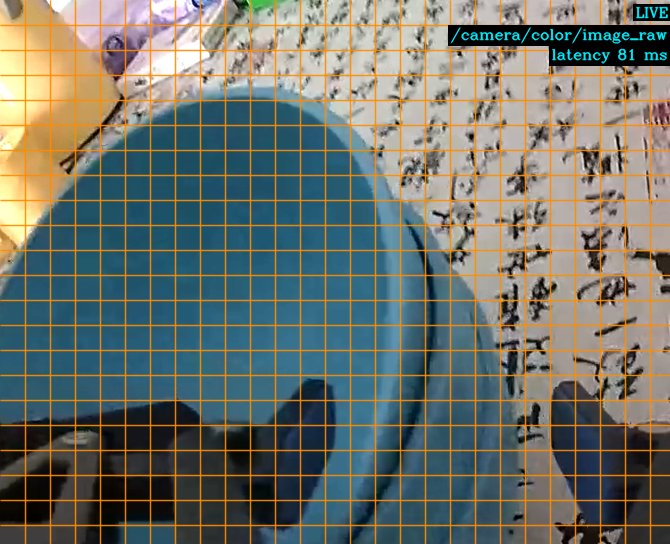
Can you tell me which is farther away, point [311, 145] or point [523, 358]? point [523, 358]
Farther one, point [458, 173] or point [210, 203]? point [458, 173]
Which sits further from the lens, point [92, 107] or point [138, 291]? point [92, 107]
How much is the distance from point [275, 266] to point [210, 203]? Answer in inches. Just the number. 1.1
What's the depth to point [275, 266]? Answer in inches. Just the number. 8.2
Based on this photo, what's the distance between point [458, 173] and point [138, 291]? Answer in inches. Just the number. 7.2
